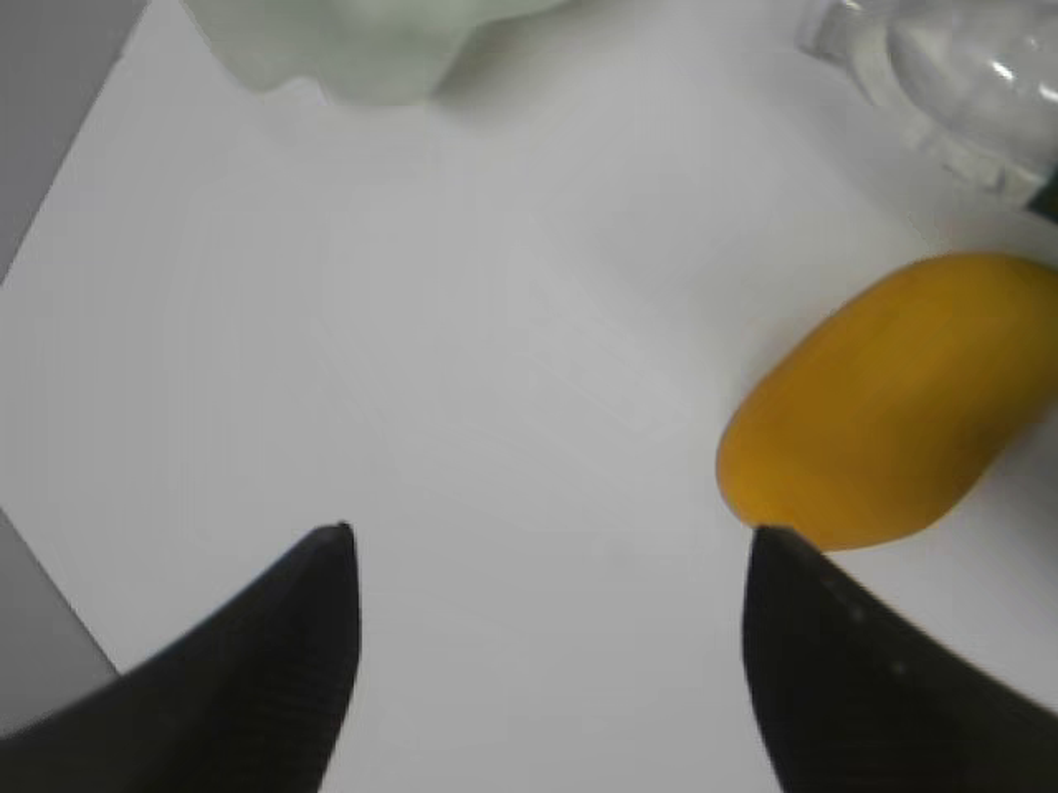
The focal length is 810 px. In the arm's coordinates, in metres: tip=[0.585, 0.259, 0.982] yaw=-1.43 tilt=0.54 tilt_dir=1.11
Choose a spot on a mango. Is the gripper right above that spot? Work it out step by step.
Mango: at (865, 436)
Going straight down, the gripper lands at: (762, 436)
Offset right in the picture ≈ 0.031 m
Offset up in the picture ≈ 0.004 m
Picture right, in the arm's axes = (cos(yaw), sin(yaw)) = (cos(-1.43), sin(-1.43)) = (0.140, -0.990)
Picture up, in the arm's axes = (-sin(yaw), cos(yaw)) = (0.990, 0.140)
Move = offset right * picture right + offset up * picture up = 0.031 * (0.140, -0.990) + 0.004 * (0.990, 0.140) = (0.008, -0.030) m
New position = tip + move = (0.585, 0.259) + (0.008, -0.030) = (0.593, 0.229) m
Distance to move = sqrt(0.008^2 + (-0.030)^2) = 0.031 m
Lined up (within 0.02 m)? 0.031 >= 0.02, so no
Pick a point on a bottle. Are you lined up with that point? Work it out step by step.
Bottle: at (961, 70)
Going straight down, the gripper lands at: (762, 436)
Offset right in the picture ≈ 0.052 m
Offset up in the picture ≈ 0.117 m
Picture right, in the arm's axes = (cos(yaw), sin(yaw)) = (cos(-1.43), sin(-1.43)) = (0.140, -0.990)
Picture up, in the arm's axes = (-sin(yaw), cos(yaw)) = (0.990, 0.140)
Move = offset right * picture right + offset up * picture up = 0.052 * (0.140, -0.990) + 0.117 * (0.990, 0.140) = (0.123, -0.035) m
New position = tip + move = (0.585, 0.259) + (0.123, -0.035) = (0.708, 0.224) m
Distance to move = sqrt(0.123^2 + (-0.035)^2) = 0.128 m
Lined up (within 0.02 m)? 0.128 >= 0.02, so no
